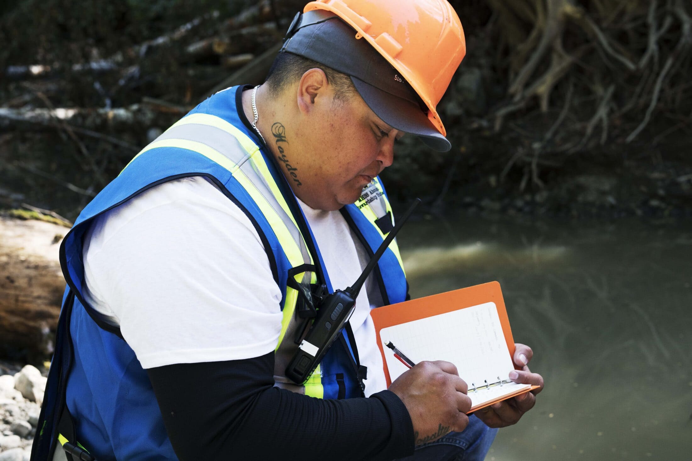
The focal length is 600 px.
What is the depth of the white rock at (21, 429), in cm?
207.6
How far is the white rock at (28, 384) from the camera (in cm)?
228.1
